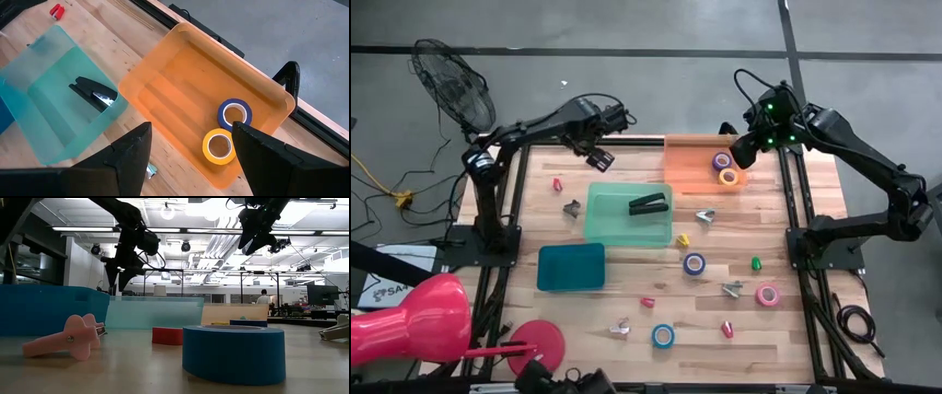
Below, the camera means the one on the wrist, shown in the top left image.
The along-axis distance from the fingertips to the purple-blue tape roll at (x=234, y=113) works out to 0.217 meters.
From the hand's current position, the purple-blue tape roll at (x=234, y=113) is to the right.
